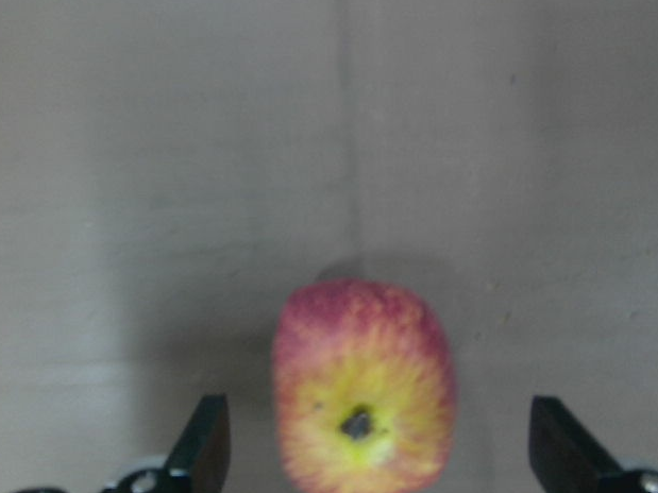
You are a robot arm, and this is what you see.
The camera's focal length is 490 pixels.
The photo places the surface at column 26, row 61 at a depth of 0.206 m.
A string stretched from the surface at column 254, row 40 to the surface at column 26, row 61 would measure 0.098 m.
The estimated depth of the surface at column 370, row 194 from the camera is 0.203 m.
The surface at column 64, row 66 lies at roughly 0.206 m from the camera.
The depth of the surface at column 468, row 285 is 0.203 m.
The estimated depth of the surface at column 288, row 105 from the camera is 0.201 m.
